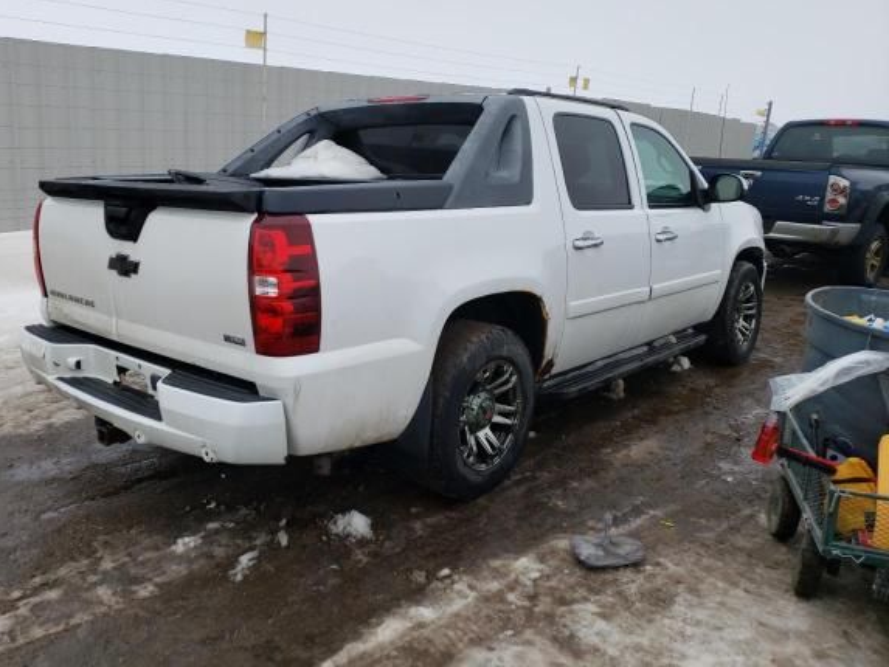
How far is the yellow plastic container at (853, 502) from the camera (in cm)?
270.7
